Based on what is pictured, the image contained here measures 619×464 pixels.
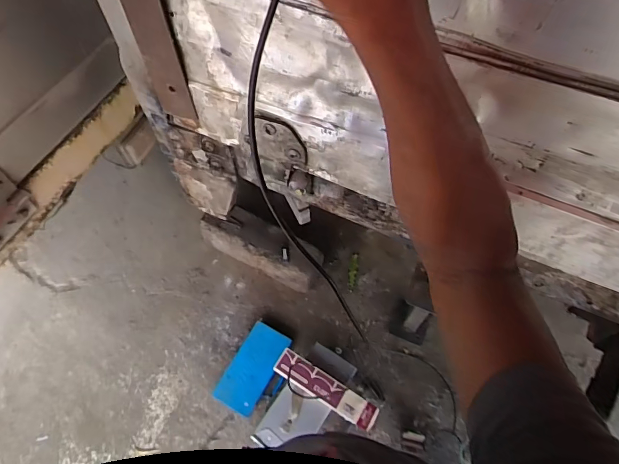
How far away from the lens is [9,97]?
1.915ft

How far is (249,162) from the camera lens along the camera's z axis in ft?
1.943

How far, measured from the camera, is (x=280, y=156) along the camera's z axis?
0.524 meters

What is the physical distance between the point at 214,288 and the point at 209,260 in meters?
0.134

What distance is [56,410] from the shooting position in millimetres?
1485

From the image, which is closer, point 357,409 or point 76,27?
point 76,27

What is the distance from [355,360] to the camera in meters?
1.563

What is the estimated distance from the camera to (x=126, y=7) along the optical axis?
42.8cm

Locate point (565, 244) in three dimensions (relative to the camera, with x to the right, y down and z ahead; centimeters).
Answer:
(26.7, 1.3, 43.6)

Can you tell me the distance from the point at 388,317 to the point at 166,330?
0.840 meters

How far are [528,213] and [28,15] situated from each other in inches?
26.65

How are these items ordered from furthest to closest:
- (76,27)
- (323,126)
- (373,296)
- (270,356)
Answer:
(373,296) → (270,356) → (76,27) → (323,126)

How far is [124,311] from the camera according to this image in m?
1.594

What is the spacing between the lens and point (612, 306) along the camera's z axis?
511 millimetres

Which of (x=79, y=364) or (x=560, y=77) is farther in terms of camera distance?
(x=79, y=364)

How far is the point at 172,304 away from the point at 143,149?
0.857 metres

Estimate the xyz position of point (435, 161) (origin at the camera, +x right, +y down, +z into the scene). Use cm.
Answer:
(7.9, -4.4, 26.1)

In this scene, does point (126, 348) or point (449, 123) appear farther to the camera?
point (126, 348)

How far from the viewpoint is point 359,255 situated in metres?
1.776

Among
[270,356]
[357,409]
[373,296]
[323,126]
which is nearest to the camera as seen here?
[323,126]

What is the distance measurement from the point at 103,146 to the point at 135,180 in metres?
1.174

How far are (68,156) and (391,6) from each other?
2.288ft

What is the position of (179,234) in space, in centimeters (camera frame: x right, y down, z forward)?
(-57.5, 1.3, 184.6)
